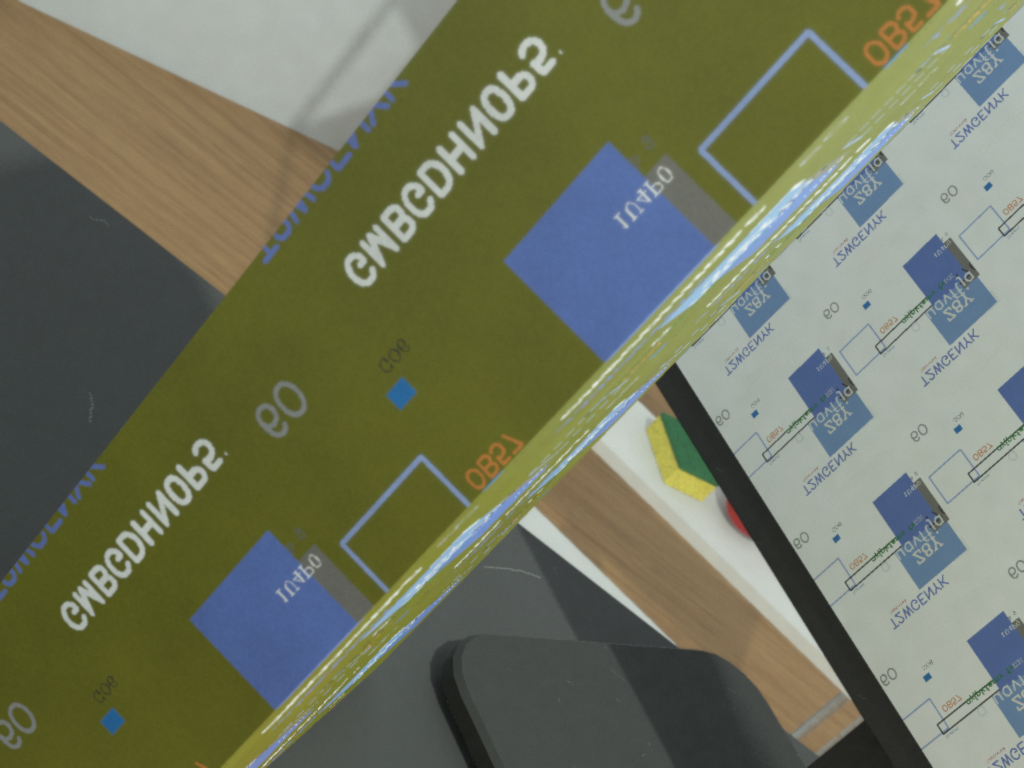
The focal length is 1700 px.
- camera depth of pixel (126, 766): 31.8 centimeters
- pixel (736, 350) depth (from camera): 58.6 centimeters
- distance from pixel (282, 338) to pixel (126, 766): 9.3 centimeters
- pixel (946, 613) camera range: 51.7 centimeters
